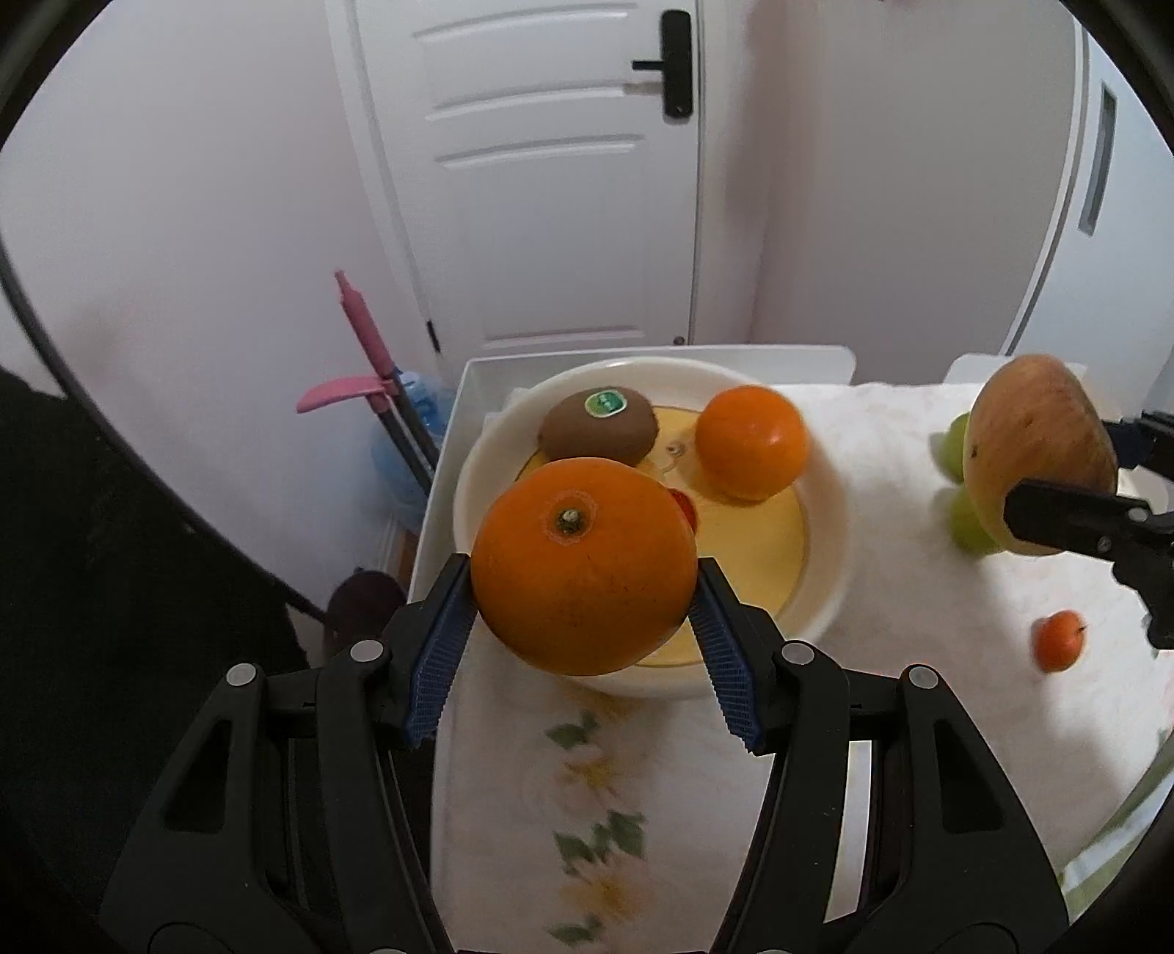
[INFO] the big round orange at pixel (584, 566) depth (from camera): 8.8 cm.
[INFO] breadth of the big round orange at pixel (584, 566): 5.1 cm.
